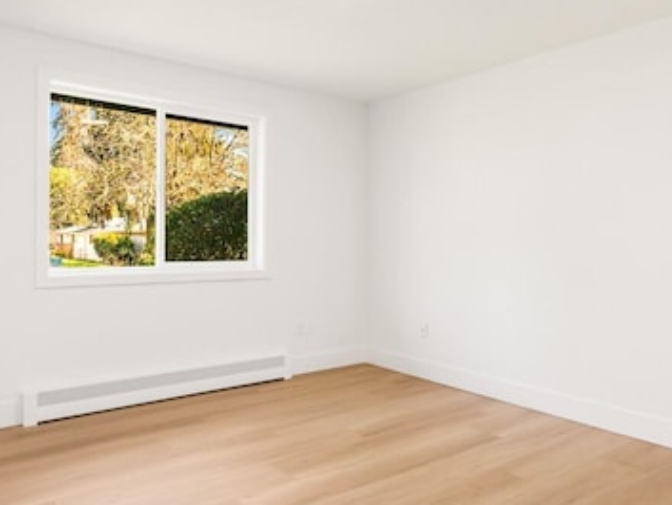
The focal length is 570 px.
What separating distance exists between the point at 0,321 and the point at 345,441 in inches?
82.7

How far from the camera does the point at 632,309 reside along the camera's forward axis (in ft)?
10.6

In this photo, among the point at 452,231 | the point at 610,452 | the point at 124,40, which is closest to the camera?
the point at 610,452

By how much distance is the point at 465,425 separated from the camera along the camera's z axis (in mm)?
3418

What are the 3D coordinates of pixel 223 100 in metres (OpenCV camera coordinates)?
(-0.82, -1.13, 4.22)

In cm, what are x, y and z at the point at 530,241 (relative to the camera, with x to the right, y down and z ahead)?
(130, -8, 377)

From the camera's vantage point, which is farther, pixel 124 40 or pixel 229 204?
pixel 229 204

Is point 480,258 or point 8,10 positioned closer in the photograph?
point 8,10

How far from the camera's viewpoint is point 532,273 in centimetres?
376

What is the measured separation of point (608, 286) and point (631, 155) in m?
0.78

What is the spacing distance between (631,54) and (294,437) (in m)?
2.91

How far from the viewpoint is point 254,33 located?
3.37m

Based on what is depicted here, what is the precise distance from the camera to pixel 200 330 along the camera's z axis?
416cm

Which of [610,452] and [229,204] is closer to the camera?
[610,452]

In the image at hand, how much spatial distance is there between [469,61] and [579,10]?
98 cm

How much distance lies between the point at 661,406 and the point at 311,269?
8.74 feet

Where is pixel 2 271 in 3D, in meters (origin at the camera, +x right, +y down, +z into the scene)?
(-1.93, 0.10, 3.39)

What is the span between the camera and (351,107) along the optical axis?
16.3ft

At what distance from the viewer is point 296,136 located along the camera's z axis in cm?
462

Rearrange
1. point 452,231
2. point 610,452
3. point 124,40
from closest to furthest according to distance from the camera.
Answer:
point 610,452 → point 124,40 → point 452,231

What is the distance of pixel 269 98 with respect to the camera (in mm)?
4457

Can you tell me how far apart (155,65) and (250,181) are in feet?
3.64

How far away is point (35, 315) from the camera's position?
351 cm
